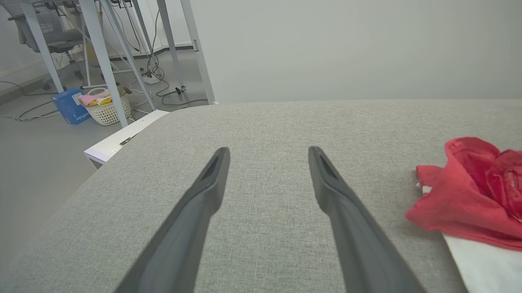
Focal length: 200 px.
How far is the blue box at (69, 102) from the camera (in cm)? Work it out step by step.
Real size ≈ 22.8 cm
Endpoints: (65, 91), (78, 123)
Size in the image = sqrt((78 - 65)^2 + (123 - 91)^2) = 35 px
Distance from the camera = focal length * real size / size in the image = 200 * 22.8 / 35 = 130.3 cm
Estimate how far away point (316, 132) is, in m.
0.306
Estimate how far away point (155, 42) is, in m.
2.526
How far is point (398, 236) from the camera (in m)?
0.172
